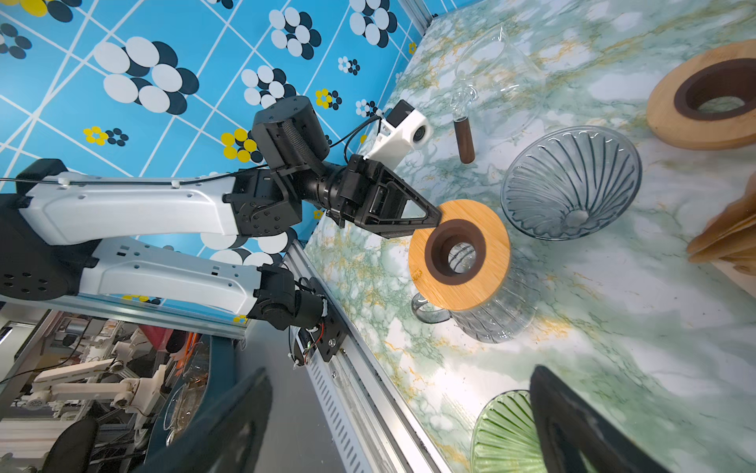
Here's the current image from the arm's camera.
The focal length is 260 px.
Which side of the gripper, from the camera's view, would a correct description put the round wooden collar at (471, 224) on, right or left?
right
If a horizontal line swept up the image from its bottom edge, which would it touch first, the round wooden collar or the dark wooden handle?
the round wooden collar
